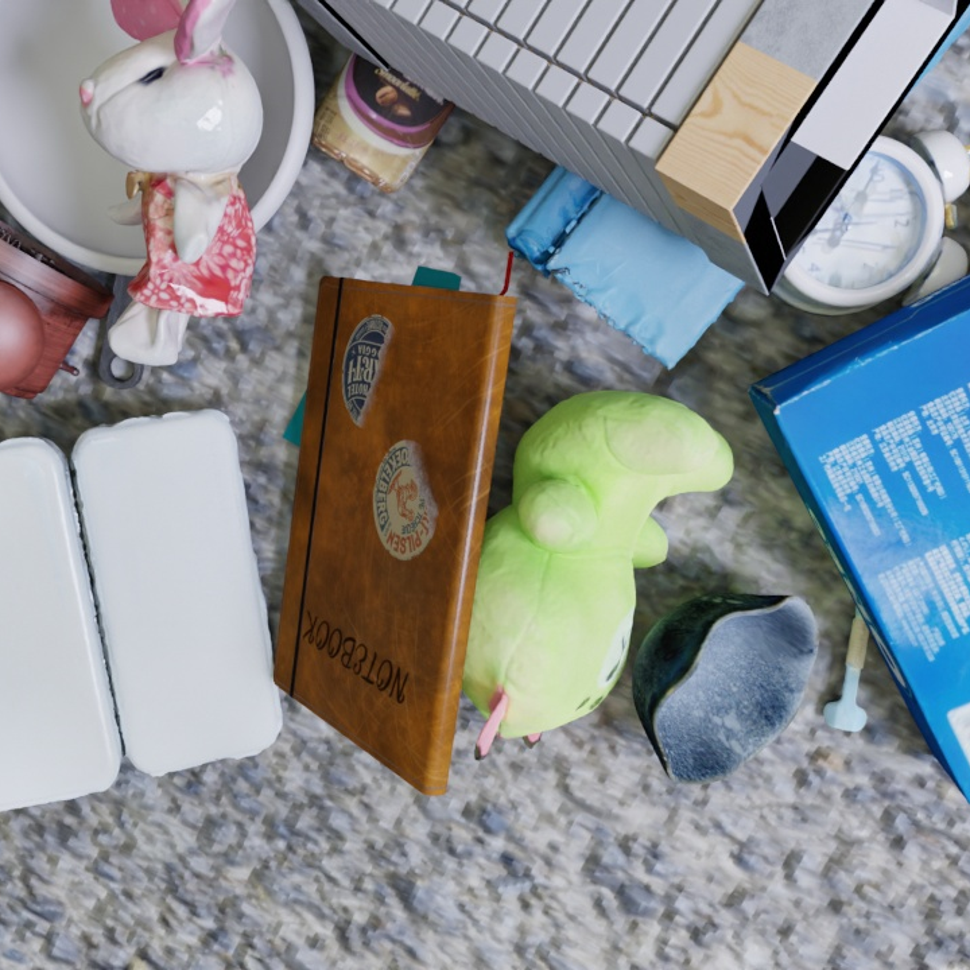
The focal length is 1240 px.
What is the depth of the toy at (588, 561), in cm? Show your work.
Endpoints: (675, 400), (477, 756)
True size ≈ 20.3 cm
Size in pixels = sqrt((675 - 477)^2 + (756 - 400)^2) = 407 px
Depth = focal length * true size / size in pixels = 1240 * 20.3 / 407 = 61.8 cm
